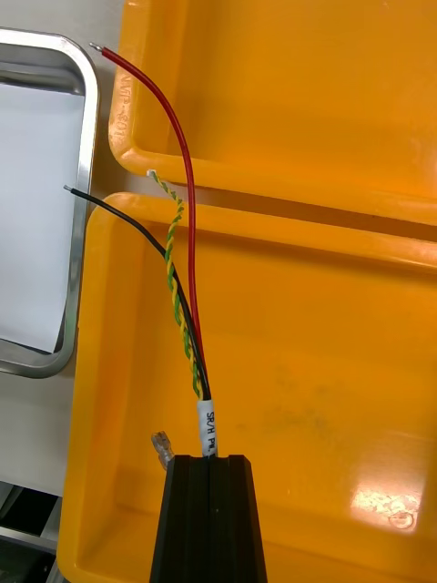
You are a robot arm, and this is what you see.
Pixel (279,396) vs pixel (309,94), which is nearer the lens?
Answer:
Looks like pixel (309,94).
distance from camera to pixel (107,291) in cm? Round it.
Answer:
Around 24 centimeters.
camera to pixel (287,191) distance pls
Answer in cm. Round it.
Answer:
About 21 centimeters from the camera.
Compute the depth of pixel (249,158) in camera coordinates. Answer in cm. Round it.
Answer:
Its depth is about 27 centimeters.
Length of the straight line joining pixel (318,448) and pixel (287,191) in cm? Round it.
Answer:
About 22 centimeters.
